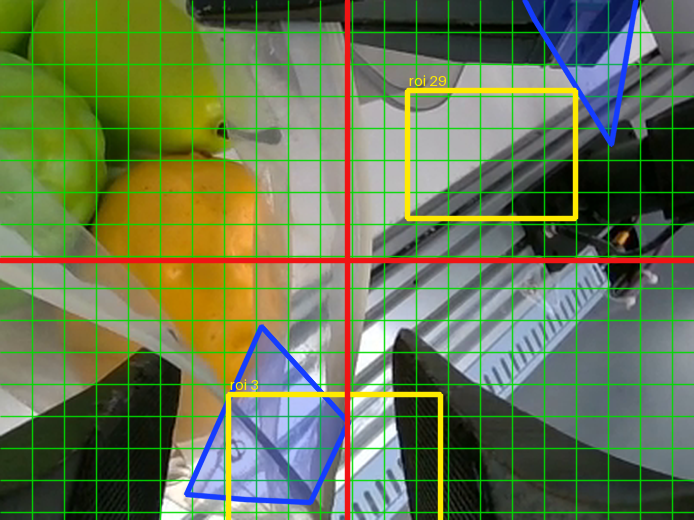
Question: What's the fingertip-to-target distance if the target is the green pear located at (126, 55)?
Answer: About 9.9 centimetres.

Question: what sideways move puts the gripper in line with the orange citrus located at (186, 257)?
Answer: 2.6 centimetres left.

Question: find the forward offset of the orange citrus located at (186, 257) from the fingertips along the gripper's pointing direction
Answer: About 3.3 centimetres.

